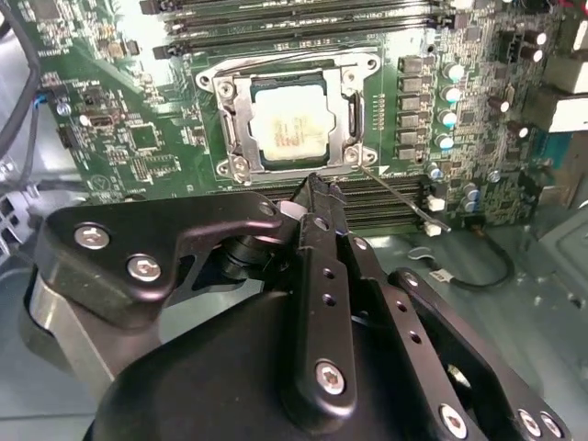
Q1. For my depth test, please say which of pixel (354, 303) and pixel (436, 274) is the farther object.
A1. pixel (436, 274)

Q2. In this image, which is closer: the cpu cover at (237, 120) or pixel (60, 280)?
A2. pixel (60, 280)

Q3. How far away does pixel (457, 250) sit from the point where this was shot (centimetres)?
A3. 24.6 cm

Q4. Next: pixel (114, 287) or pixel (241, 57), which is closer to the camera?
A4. pixel (114, 287)

